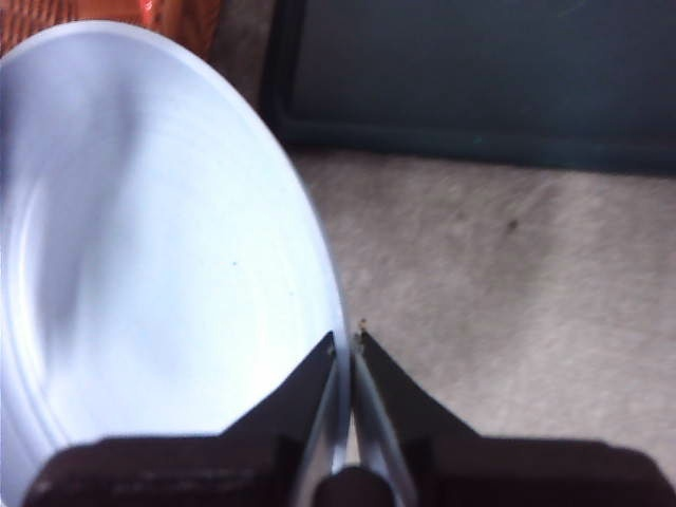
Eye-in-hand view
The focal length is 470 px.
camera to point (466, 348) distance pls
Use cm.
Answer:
The camera is 21.7 centimetres from point (466, 348).
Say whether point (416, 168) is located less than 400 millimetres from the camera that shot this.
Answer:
yes
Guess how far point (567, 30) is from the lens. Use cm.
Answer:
Approximately 20.2 centimetres.
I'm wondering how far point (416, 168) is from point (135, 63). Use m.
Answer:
Roughly 0.133 metres in a straight line.
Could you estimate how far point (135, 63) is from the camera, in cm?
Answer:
I'd say 14.4 centimetres.
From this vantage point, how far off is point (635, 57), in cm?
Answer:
About 19.0 centimetres.
